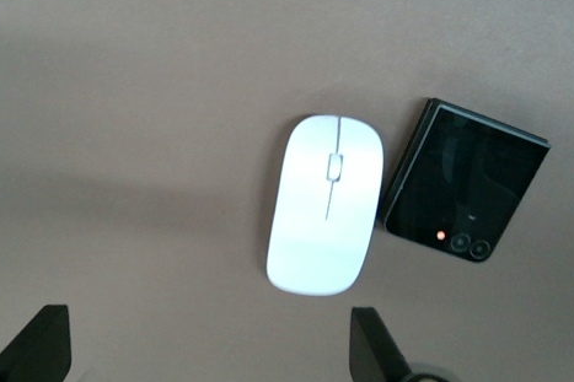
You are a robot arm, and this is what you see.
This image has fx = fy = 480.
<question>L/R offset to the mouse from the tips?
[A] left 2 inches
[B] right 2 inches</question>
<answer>[B] right 2 inches</answer>
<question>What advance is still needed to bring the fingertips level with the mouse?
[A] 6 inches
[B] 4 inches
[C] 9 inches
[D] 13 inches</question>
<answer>[B] 4 inches</answer>
